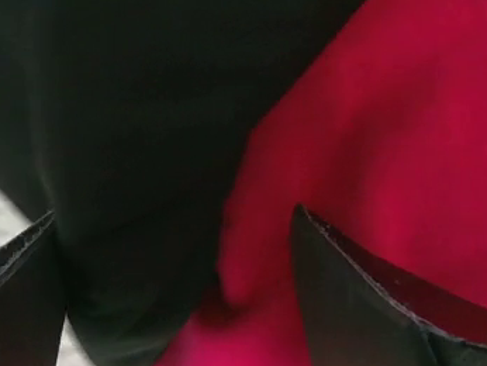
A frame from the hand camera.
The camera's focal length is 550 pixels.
- After the wrist spins the camera 360 degrees about its viewing axis, where does the cloth at x=460, y=131 appear, left or right?
- Right.
- To centre the cloth at x=460, y=131 in view, should the wrist camera pan left or right?
- Right.
